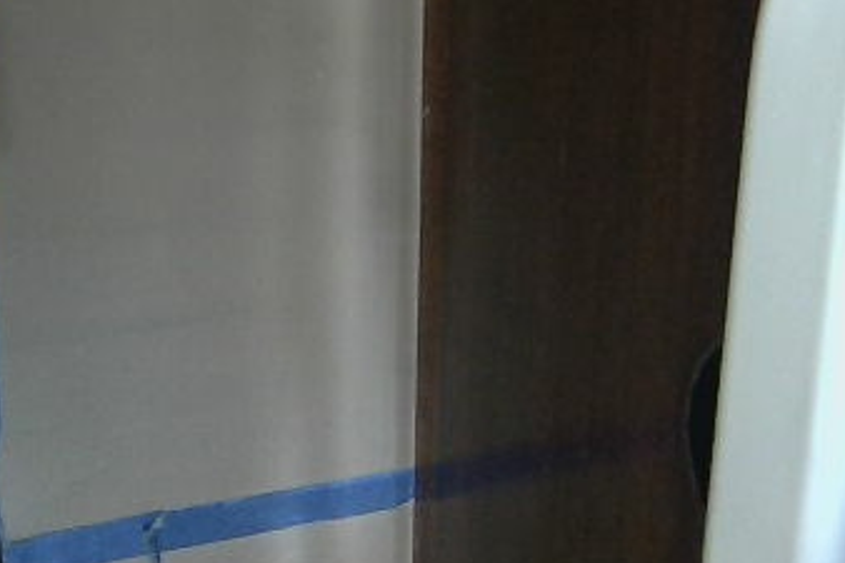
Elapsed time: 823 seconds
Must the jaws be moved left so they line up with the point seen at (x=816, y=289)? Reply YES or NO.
NO
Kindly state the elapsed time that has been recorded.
The recorded elapsed time is 823 seconds.
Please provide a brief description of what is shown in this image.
The image shows a pale grey surface beside a dark brown panel, with a strip of blue tape running across the lower part and a whitish object along the right edge.
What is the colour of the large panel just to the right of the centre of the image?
Dark brown
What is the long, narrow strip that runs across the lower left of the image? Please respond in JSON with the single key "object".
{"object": "tape"}
